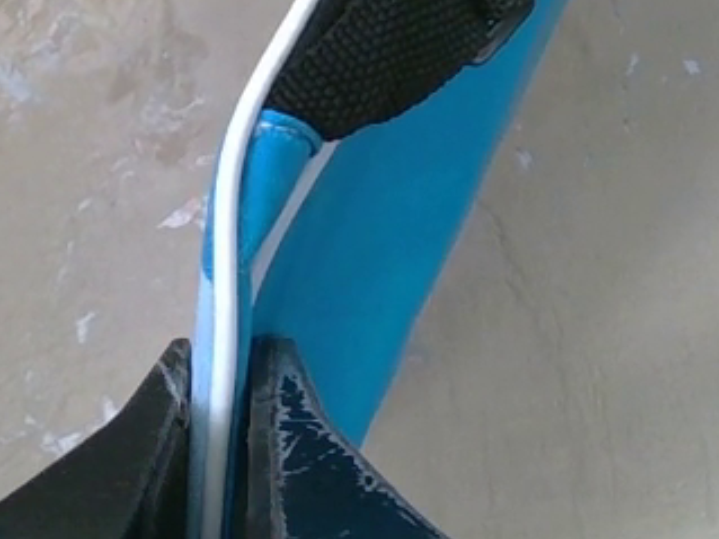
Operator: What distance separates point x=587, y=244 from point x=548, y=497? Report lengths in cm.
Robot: around 9.4 centimeters
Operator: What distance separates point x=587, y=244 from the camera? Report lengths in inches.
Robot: around 14.6 inches
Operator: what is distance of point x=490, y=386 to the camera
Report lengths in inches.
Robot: around 14.7 inches
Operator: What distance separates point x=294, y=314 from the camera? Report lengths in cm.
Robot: around 14.3 centimeters
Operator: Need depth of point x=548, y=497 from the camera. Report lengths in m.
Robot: around 0.365 meters
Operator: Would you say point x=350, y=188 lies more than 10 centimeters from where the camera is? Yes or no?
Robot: yes
